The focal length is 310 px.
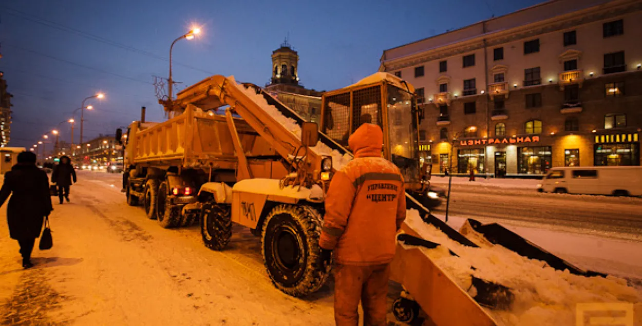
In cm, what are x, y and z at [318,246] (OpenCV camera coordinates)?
(-3, 98, 361)

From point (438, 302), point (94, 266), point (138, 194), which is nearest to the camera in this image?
point (438, 302)

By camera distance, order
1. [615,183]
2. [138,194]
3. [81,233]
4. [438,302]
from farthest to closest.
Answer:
[615,183] → [138,194] → [81,233] → [438,302]

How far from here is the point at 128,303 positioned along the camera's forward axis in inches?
144

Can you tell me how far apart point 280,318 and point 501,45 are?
4210cm

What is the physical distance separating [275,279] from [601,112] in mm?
40469

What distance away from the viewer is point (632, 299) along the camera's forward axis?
2627 millimetres

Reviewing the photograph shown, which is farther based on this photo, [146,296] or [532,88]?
[532,88]

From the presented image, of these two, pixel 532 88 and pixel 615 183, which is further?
pixel 532 88

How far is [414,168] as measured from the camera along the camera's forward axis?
18.2ft

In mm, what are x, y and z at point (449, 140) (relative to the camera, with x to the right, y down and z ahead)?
(16122, -2843, 38719)

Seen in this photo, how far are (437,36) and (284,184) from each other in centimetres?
4375

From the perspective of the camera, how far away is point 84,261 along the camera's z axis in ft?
16.9

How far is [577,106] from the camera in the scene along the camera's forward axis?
32.1 meters

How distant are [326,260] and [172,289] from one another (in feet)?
8.43

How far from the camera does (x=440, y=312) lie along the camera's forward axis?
8.51 feet

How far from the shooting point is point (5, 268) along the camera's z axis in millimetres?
4742

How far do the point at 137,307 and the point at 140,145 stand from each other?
8.44 m

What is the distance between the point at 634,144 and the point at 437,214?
108ft

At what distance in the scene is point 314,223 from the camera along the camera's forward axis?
3.66 m

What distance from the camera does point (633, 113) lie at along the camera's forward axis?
2975cm

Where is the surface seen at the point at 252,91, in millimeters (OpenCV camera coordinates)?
(-1308, -1372, 5871)
